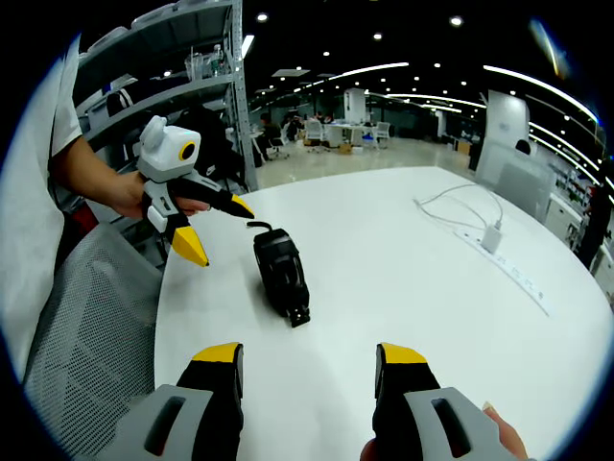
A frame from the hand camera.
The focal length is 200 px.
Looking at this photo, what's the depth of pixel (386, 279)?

Approximately 269 millimetres.

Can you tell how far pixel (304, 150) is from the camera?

I'd say 4338 millimetres.

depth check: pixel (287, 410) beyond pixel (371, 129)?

No

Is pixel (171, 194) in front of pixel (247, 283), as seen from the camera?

Yes

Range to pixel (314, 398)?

Maybe 152 millimetres.

